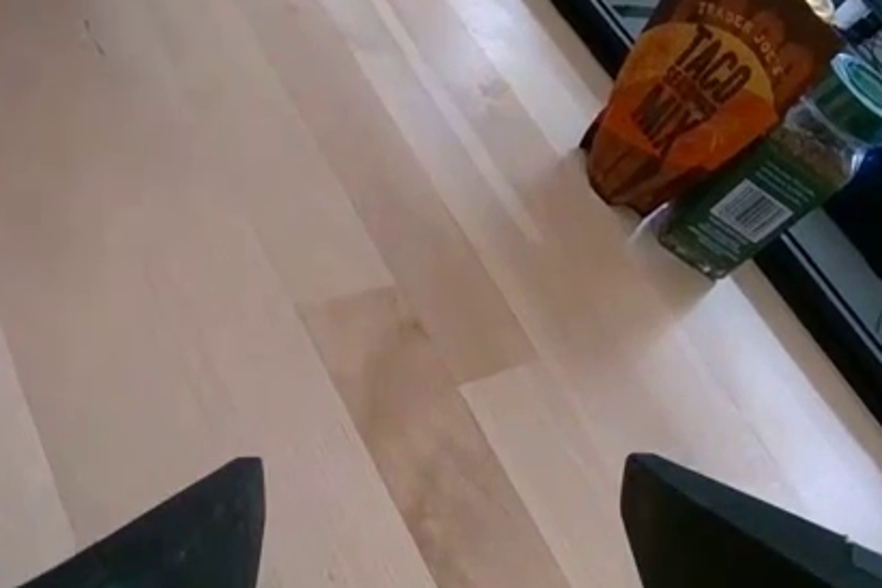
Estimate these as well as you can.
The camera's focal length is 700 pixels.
Q1. Relative to my gripper, is the jar seen at <786, 174> on the left or the right?
A1. right

Q2. Measured only along the gripper's pointing direction, how far away from the fingertips is the jar seen at <786, 174>?
A2. 23 centimeters

Q3. How far vertically does the jar seen at <786, 174> sit from the gripper's forward line, in the gripper's own frame?
A3. up 3 centimeters

